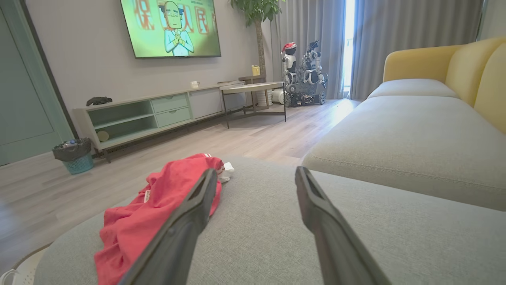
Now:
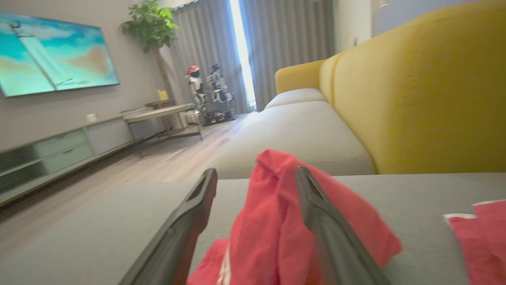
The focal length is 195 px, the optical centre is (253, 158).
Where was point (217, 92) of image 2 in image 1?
[310, 73]
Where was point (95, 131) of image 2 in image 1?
[195, 97]
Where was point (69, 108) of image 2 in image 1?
[179, 73]
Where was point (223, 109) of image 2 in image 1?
[311, 91]
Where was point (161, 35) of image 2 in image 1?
[266, 7]
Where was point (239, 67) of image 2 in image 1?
[341, 47]
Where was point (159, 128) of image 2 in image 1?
[246, 102]
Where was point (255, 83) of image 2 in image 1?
[355, 66]
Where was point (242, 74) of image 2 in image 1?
[343, 55]
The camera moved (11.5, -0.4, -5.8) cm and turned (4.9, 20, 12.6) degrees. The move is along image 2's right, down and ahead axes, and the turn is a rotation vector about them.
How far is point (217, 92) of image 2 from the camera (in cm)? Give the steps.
In image 1: (310, 73)
Lens distortion: small
Corrected for the turn = (310, 73) rotated by (-4.9, -20, -12.6) degrees = (223, 91)
Disparity in x = 223 - 217 = 6 px, too small to triangulate
Depth ≈ 343.2 cm
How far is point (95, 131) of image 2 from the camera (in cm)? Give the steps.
In image 1: (195, 97)
Lens distortion: small
Corrected for the turn = (195, 97) rotated by (-4.9, -20, -12.6) degrees = (98, 129)
Disparity in x = 98 - 95 = 3 px, too small to triangulate
Depth ≈ 202.9 cm
